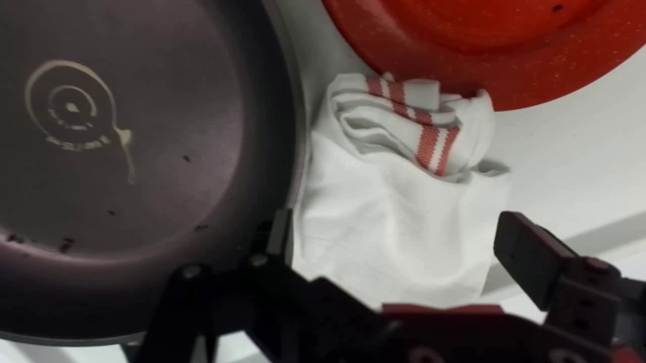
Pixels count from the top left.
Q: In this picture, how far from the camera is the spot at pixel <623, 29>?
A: The camera is 24.7 cm from the spot at pixel <623, 29>.
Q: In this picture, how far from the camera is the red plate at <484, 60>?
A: The camera is 25.5 cm from the red plate at <484, 60>.
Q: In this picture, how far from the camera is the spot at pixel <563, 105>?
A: The camera is 28.0 cm from the spot at pixel <563, 105>.
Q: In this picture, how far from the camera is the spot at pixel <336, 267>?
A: The camera is 31.6 cm from the spot at pixel <336, 267>.
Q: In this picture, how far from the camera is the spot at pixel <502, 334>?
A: The camera is 9.0 cm from the spot at pixel <502, 334>.
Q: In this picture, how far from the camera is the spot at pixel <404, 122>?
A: The camera is 24.6 cm from the spot at pixel <404, 122>.
